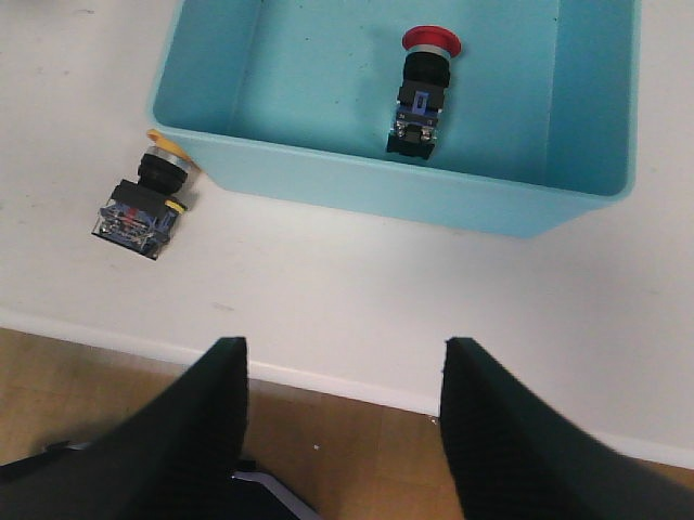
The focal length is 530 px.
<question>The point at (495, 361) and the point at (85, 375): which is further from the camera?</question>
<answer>point at (85, 375)</answer>
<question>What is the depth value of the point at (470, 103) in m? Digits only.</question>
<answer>0.382</answer>
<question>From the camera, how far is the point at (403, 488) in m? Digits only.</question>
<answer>0.998</answer>
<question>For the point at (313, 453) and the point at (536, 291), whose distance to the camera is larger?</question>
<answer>point at (313, 453)</answer>
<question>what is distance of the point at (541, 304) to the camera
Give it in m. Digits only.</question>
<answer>0.347</answer>
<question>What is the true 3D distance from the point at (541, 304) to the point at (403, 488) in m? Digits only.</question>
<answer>0.769</answer>
